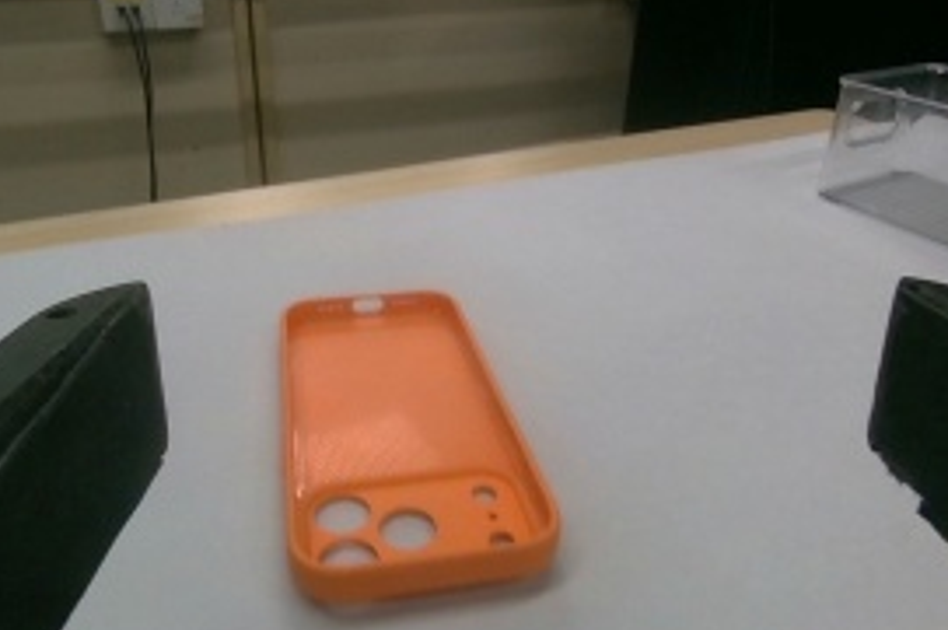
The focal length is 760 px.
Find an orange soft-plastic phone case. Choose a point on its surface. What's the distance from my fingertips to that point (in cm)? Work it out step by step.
Where the fingertips would meet: pixel (506, 313), depth ≈ 11.4 cm
Orange soft-plastic phone case: pixel (421, 516), depth ≈ 22.8 cm
Forward = object depth - fingertip depth = 22.8 - 11.4 = 11.4 cm
Right of the fingertips ≈ -1.6 cm
Down from the fingertips ≈ 6.9 cm
Total distance = √(forward² + right² + down²) = √(11.4² + (-1.6)² + 6.9²) = 13.4 cm
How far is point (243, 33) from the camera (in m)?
1.449
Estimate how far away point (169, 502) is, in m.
0.235
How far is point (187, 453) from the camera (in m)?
0.255
